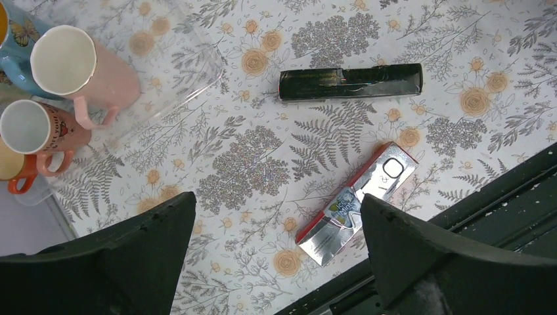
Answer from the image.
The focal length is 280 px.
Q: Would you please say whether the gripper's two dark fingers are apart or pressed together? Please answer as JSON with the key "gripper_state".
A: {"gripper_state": "apart"}
Q: Could you check if the point at (198, 191) is closer to the camera than 800 millimetres? Return a boolean.
A: True
Q: Tell me how far into the scene the point seen at (349, 82) sits, measured from the camera.
A: Approx. 371 millimetres.
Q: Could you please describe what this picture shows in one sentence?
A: Two dark gripper fingers reach over a table with a plant-patterned cloth, on which lie a glossy black oblong object and a red-edged rectangular one, with several colourful mugs by a clear plastic tray at the upper left.
Q: Give me the depth of the point at (110, 46).
A: Approx. 444 millimetres.
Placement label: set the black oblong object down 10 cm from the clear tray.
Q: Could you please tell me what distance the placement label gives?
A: The placement label gives 10 cm.
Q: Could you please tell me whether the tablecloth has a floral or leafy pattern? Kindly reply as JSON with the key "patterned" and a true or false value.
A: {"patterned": true}
